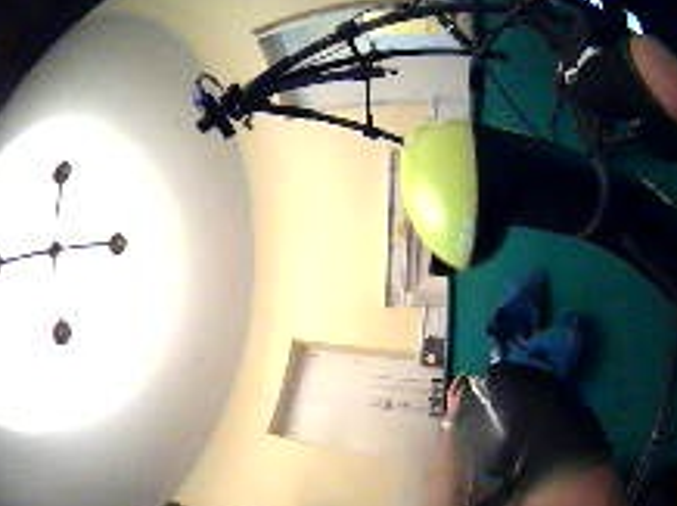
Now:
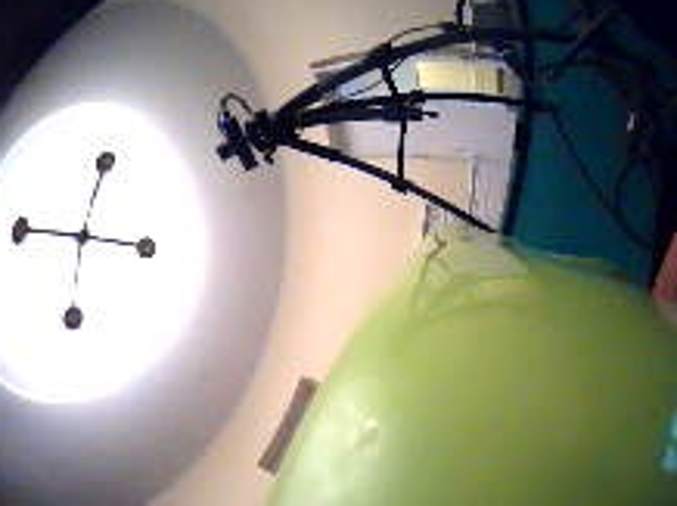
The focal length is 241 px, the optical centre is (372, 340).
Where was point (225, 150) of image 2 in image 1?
[204, 124]
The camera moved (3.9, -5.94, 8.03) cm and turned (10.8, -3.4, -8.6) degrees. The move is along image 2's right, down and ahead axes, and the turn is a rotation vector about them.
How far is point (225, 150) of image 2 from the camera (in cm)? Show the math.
Same point in image 1: (204, 124)
Lens distortion: too large to triangulate
Depth ≈ 38.2 cm
